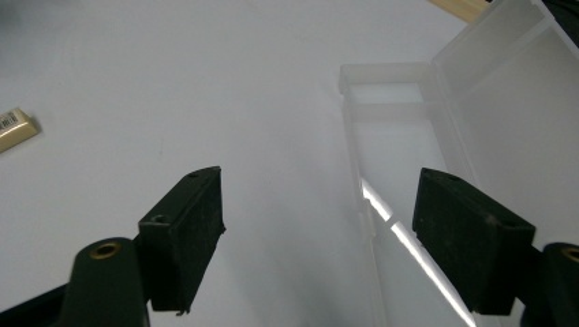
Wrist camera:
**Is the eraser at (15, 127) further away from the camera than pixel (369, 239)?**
yes

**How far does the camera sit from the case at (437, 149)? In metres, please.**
0.218 m

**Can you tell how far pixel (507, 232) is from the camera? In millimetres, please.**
65 mm

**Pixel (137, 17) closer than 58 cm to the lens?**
yes

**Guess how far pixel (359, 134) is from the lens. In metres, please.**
0.226 m

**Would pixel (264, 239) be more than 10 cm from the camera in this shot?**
yes

